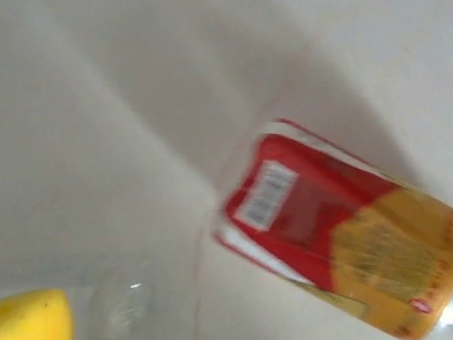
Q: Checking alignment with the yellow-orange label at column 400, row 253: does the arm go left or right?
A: right
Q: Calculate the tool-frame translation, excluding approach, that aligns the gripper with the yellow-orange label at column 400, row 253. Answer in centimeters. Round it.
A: right: 4 and down: 3
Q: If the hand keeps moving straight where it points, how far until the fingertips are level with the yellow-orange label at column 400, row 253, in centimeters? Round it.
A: 6
